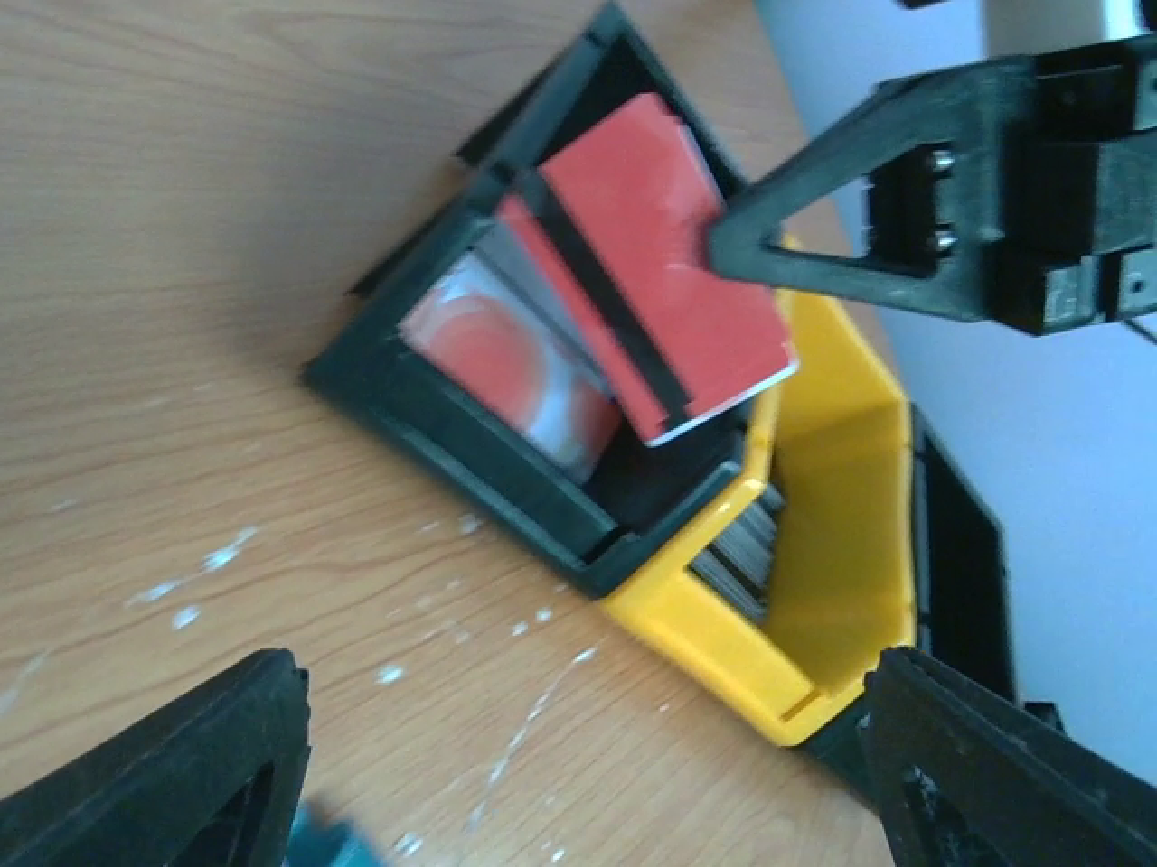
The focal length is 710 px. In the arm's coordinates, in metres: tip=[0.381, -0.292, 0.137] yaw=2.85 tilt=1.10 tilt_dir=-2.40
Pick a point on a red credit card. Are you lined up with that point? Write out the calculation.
Red credit card: at (633, 185)
Spot straight below the gripper: (234, 725)
Gap right in the image ≈ 0.047 m
Gap up in the image ≈ 0.142 m
Image right, in the arm's axes = (cos(yaw), sin(yaw)) = (cos(2.85), sin(2.85)) = (-0.958, 0.287)
Image up, in the arm's axes = (-sin(yaw), cos(yaw)) = (-0.287, -0.958)
Move = gap right × image right + gap up × image up = 0.047 × (-0.958, 0.287) + 0.142 × (-0.287, -0.958) = (-0.086, -0.123) m
Goal = tip + move = (0.381, -0.292) + (-0.086, -0.123) = (0.295, -0.415) m
Distance to move = √((-0.086)² + (-0.123)²) = 0.150 m
Lined up (within 0.02 m)? 0.150 ≥ 0.02, so no
